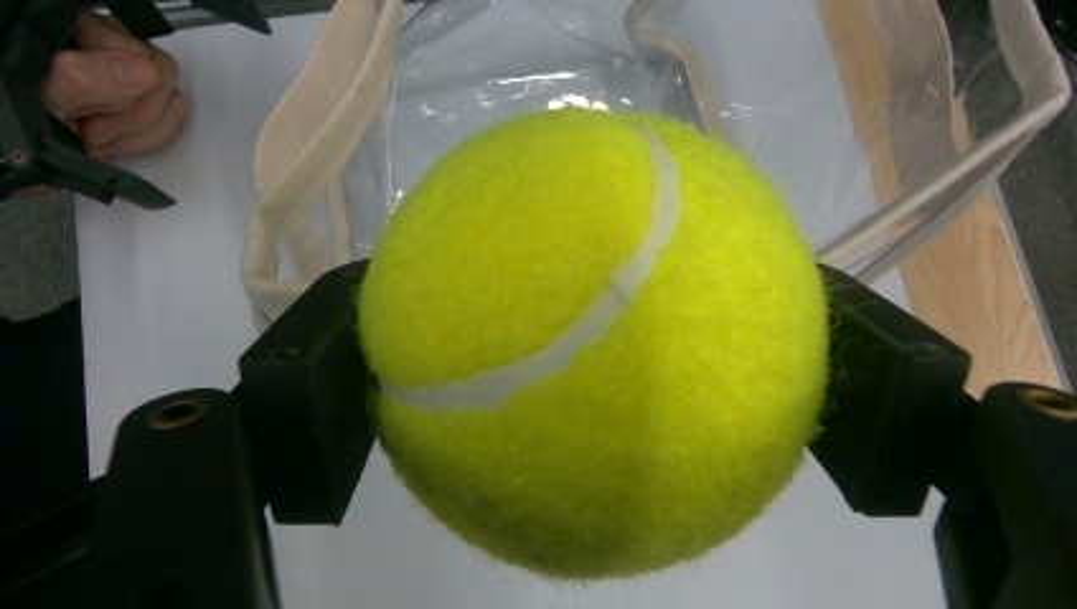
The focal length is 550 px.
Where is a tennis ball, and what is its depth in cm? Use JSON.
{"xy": [593, 305], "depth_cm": 6.3}
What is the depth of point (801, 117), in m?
0.37
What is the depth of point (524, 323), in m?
0.06
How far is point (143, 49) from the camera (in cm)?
27.5
